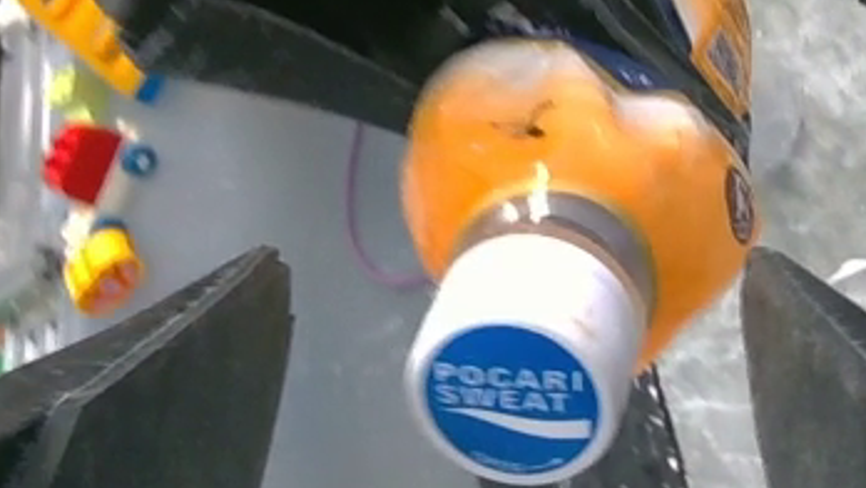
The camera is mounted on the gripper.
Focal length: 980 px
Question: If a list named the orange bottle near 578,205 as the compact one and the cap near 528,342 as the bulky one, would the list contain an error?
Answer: yes

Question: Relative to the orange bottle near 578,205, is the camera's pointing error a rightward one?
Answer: no

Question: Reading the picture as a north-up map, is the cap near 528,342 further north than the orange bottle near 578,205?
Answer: no

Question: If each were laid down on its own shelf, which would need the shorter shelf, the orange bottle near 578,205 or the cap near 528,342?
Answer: the cap

